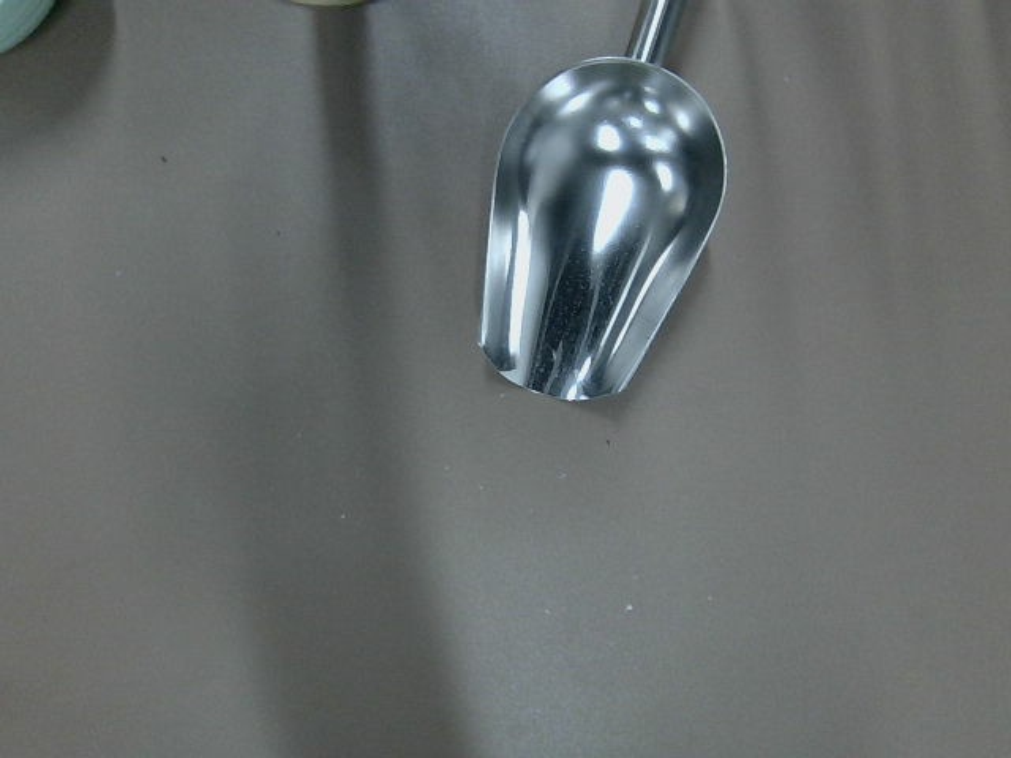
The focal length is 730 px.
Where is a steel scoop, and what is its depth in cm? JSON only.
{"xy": [601, 253], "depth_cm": 32.3}
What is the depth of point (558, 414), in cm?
34.8
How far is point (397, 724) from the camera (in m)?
0.347
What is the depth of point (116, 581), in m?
0.346
